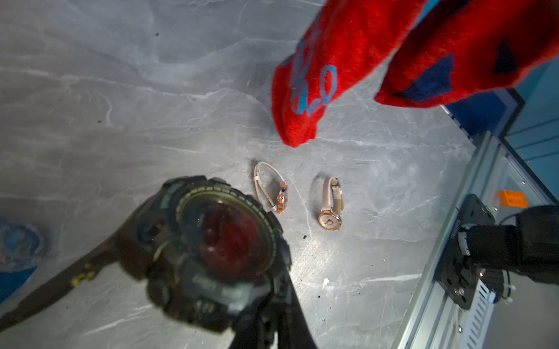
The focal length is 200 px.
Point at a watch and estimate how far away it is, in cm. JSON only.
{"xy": [332, 197], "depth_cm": 28.5}
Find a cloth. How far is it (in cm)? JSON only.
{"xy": [478, 42], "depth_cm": 12.1}
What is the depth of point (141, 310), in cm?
19.2
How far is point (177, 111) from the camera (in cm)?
25.6
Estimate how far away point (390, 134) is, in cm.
37.4
